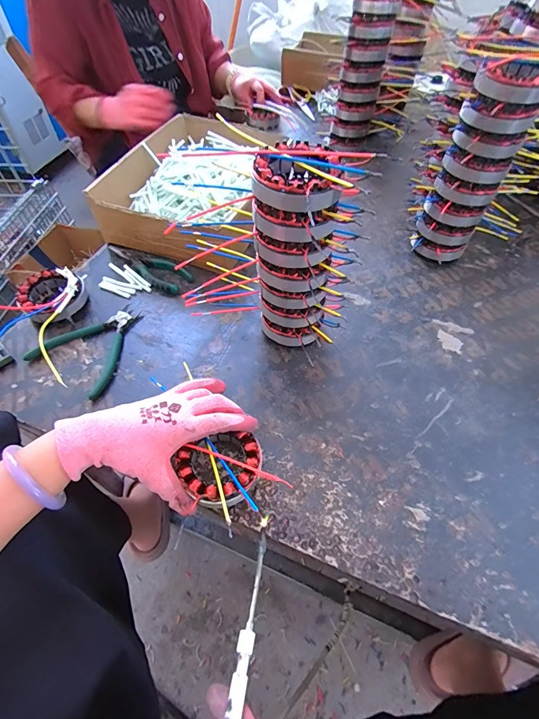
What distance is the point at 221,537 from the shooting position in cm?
71.2

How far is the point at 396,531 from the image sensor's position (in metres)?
0.349

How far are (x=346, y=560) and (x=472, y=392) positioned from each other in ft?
0.859

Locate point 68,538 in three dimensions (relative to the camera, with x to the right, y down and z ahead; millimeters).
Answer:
(-223, 199, 393)

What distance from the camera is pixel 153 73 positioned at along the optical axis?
87.1 cm

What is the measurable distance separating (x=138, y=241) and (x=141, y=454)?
38.1 centimetres

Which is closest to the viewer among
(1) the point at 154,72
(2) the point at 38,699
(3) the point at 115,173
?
(2) the point at 38,699

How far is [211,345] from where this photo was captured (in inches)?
19.20

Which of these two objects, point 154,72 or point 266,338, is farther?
point 154,72

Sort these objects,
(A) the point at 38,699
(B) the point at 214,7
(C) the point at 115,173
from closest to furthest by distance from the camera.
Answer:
(A) the point at 38,699 < (C) the point at 115,173 < (B) the point at 214,7

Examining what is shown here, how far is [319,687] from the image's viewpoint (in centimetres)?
69.3

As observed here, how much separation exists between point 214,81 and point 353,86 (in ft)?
1.666

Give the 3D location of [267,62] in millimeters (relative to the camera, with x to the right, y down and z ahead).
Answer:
(-8, -1023, 1218)

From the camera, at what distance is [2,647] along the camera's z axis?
1.010 ft

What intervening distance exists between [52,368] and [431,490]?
47.7cm

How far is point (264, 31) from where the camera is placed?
1251 millimetres

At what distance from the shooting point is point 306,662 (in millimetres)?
708

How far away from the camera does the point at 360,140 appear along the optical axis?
0.814 metres

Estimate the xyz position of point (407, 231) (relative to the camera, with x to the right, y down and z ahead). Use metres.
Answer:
(0.246, -0.227, 0.630)

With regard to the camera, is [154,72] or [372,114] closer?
[372,114]

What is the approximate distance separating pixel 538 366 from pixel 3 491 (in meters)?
0.610

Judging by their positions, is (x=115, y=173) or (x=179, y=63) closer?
(x=115, y=173)

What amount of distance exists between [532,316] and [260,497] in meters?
0.480
